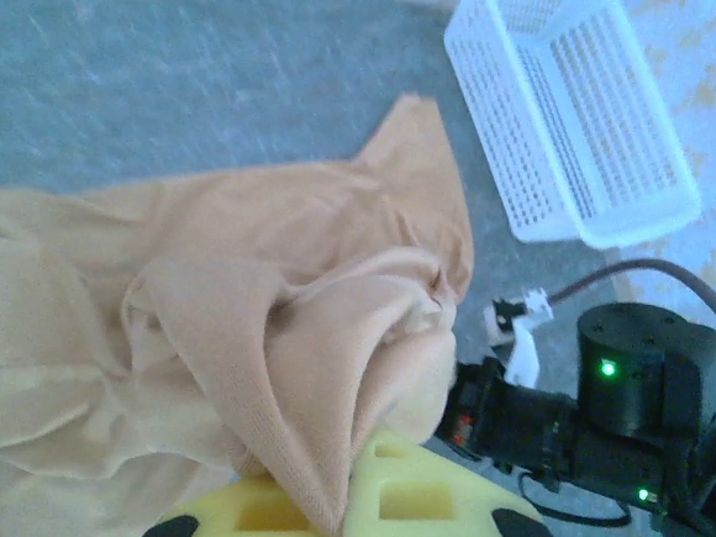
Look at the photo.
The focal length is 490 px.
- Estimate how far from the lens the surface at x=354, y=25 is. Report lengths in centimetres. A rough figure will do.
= 54
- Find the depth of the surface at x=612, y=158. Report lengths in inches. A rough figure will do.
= 26
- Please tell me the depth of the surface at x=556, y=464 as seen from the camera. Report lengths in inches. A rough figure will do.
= 12
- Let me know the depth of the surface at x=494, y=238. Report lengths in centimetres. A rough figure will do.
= 56
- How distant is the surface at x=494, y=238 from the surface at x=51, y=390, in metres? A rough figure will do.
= 0.45
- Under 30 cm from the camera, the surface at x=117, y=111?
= no
